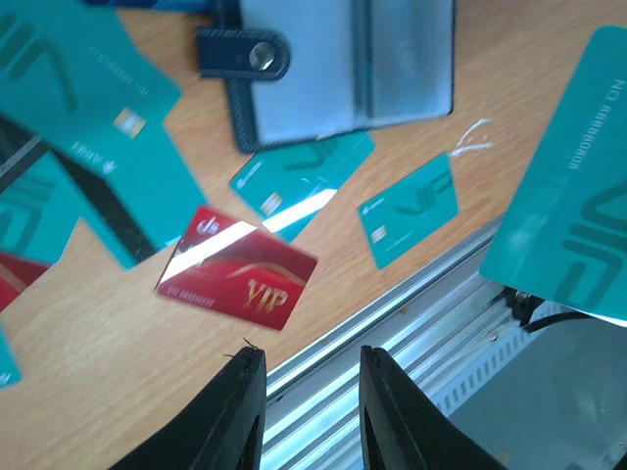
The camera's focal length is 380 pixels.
Q1. If the gripper were lined up over the teal VIP card at (404, 214) but meant to reach the red VIP card at (229, 268), which way should it shift in the image, left or right?
A1. Left.

Q2. If a detector's box slid from the blue VIP card at (288, 181) onto the teal VIP card at (404, 214) by mistake, did it slide right or left?
A2. Right.

